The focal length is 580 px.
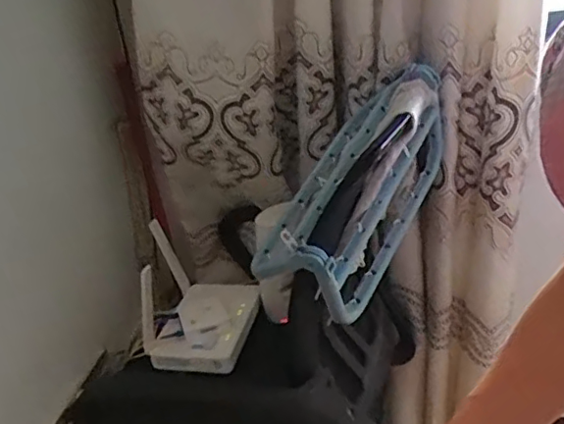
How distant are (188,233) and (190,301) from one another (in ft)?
0.655

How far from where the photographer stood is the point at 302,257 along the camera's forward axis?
61.4 cm

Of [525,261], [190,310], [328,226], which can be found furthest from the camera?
[190,310]

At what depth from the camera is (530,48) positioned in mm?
783

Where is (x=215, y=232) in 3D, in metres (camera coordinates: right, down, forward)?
(-0.137, 0.041, 1.188)

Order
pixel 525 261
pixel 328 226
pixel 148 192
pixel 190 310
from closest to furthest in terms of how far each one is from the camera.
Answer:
1. pixel 328 226
2. pixel 525 261
3. pixel 190 310
4. pixel 148 192

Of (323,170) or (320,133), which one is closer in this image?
(323,170)

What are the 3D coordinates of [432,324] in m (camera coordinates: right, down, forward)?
(0.262, 0.197, 1.018)

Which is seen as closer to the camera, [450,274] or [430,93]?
[430,93]

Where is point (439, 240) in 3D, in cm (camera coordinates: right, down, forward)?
(25.8, 4.7, 95.1)

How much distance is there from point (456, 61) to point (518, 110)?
0.111 metres

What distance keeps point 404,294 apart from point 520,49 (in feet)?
1.481

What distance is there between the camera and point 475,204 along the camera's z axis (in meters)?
0.920

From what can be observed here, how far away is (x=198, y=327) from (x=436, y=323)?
0.410m

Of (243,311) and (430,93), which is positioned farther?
(243,311)

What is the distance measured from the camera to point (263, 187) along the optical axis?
1050 millimetres

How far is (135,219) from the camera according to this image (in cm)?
127.3

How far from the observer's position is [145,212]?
129.4cm

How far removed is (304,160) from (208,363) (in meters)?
0.385

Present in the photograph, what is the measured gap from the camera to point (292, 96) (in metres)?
0.998

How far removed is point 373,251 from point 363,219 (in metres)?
0.071

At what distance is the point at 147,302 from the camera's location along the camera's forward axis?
955mm

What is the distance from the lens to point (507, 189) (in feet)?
2.826
